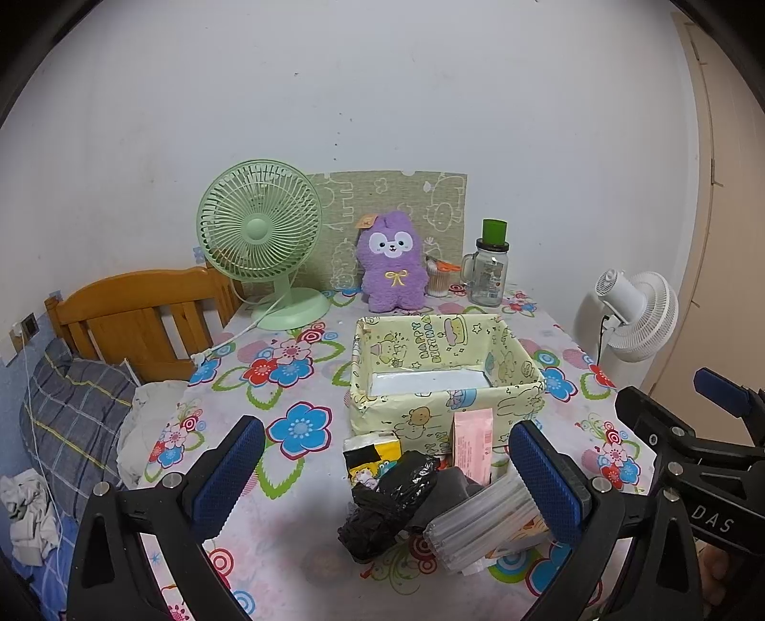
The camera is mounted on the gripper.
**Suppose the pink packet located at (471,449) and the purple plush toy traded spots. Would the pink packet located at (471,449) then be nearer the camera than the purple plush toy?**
no

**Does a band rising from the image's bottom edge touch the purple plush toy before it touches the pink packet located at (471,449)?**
no

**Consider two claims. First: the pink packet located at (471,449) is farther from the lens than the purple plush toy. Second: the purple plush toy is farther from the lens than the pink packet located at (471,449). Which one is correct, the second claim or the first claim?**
the second claim

